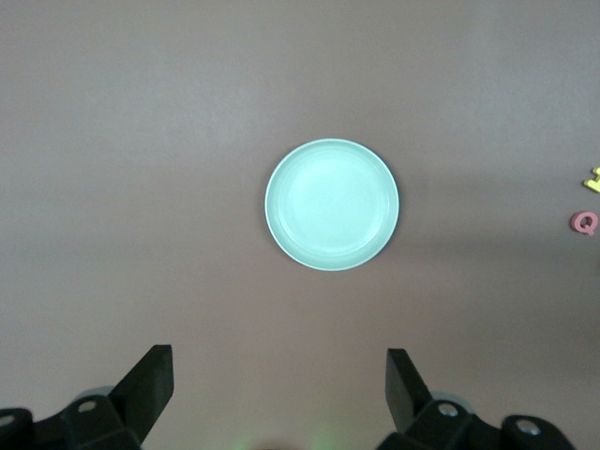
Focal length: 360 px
Which is farther away in this picture, the surface at (18,67) or the surface at (494,432)? The surface at (18,67).
What is the true 3D distance from the surface at (18,67) to the surface at (110,188)? 22.1 cm.
In this picture, how far from the camera is the surface at (430,60)? 51.1 cm.
What is the distance between the camera and the surface at (190,98)? 54.5 cm.
